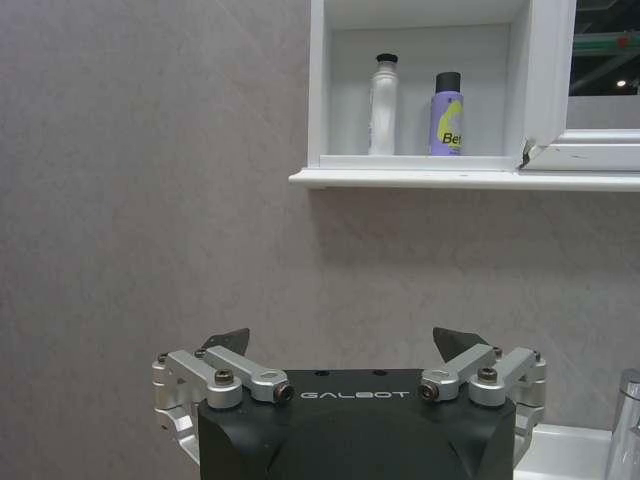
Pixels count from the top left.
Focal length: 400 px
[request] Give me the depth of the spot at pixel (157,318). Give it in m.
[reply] Roughly 0.699 m from the viewpoint.
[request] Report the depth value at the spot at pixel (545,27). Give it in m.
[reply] Close to 0.464 m.
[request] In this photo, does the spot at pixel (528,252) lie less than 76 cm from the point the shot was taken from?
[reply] Yep
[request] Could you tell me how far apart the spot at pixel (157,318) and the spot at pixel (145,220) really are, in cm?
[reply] Around 17.7 cm, point to point.
